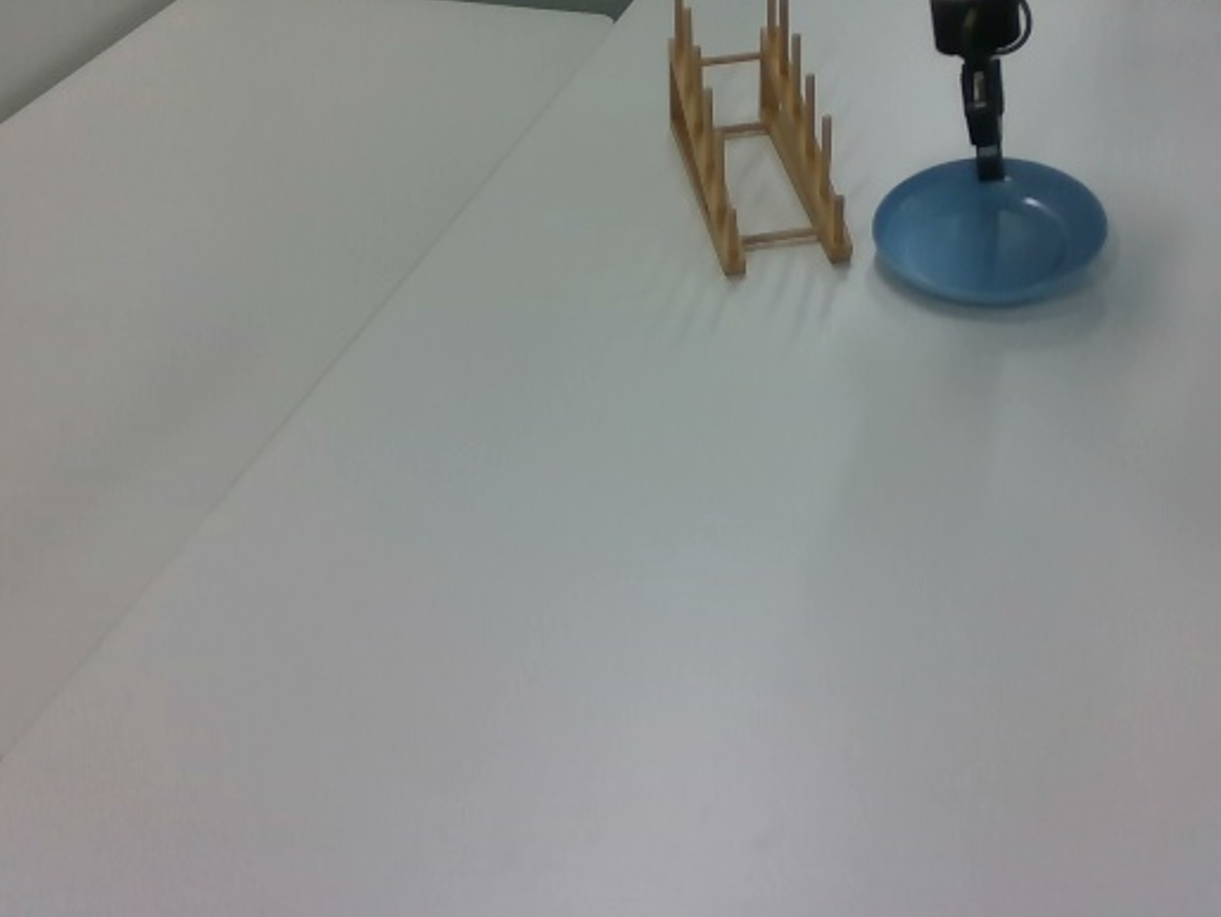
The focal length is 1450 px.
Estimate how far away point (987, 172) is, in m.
1.341
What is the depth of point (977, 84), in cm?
127.8
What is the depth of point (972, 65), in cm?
127.5
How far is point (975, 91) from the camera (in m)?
1.276
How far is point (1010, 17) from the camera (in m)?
1.264
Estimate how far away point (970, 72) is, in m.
1.278
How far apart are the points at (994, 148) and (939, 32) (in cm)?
12.3
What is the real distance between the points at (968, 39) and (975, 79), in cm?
3.7
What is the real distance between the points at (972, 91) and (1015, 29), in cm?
6.3
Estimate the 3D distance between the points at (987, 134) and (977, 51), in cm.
8.0
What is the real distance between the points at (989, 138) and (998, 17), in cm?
11.0
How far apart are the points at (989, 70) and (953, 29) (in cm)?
4.8
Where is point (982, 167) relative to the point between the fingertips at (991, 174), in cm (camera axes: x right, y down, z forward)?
-1.2, -0.5, -1.1
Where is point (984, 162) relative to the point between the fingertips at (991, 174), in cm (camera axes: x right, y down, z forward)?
-1.2, -0.9, -2.1
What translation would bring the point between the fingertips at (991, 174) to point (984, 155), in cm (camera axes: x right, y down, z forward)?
-1.3, -1.5, -2.4
